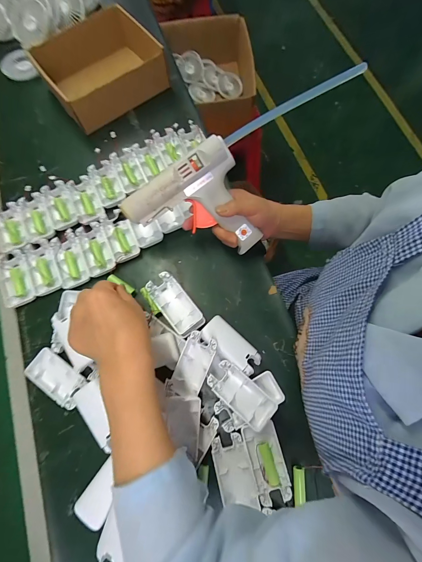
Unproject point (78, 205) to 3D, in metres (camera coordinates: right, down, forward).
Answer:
(-0.239, -0.135, 0.456)

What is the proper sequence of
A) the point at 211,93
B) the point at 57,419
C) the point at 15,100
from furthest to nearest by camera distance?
the point at 211,93, the point at 15,100, the point at 57,419

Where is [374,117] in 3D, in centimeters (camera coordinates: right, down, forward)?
(88.1, -88.1, 136.3)

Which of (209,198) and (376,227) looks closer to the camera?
(376,227)

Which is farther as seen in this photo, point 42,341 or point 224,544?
point 42,341

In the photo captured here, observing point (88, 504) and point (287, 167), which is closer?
point (88, 504)

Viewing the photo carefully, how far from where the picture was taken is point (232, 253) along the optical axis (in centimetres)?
43.4

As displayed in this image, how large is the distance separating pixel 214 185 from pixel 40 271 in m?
0.317

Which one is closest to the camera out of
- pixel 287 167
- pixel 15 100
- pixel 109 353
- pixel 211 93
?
pixel 109 353

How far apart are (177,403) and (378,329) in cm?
25.5

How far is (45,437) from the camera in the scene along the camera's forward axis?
0.360 meters

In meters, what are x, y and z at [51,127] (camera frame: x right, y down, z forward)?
(-0.326, -0.314, 0.519)

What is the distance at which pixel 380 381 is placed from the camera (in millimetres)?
195

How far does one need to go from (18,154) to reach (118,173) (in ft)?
0.723

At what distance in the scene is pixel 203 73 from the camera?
2.775 ft

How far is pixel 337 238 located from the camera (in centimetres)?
40.6

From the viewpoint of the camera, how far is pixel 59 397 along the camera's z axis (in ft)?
1.204

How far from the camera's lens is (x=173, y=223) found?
450 mm

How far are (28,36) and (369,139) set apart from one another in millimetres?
1562

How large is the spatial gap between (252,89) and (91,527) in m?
1.122

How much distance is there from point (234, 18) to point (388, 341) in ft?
3.346

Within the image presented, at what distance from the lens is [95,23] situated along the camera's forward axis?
0.520m

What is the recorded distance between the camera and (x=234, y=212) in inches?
14.17
